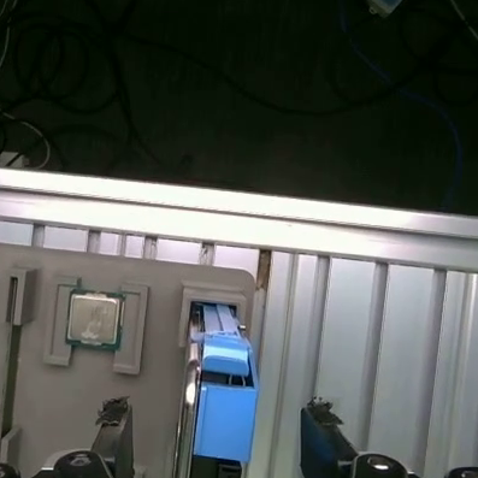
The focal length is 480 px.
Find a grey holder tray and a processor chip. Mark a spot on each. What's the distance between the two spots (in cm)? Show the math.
Grey holder tray: pixel (155, 267), depth ≈ 32.4 cm
Processor chip: pixel (95, 319), depth ≈ 31.3 cm
Gap across the image ≈ 5.1 cm
Depth gap = 32.4 − 31.3 = 1.1 cm
Distance = √(gap across the image² + depth gap²) = √(5.1² + 1.1²) = 5.2 cm
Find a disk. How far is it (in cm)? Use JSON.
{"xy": [223, 399], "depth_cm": 17.2}
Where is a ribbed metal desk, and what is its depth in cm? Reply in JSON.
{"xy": [419, 335], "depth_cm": 32.4}
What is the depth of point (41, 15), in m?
1.18
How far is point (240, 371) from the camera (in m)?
0.17
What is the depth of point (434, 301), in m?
0.32
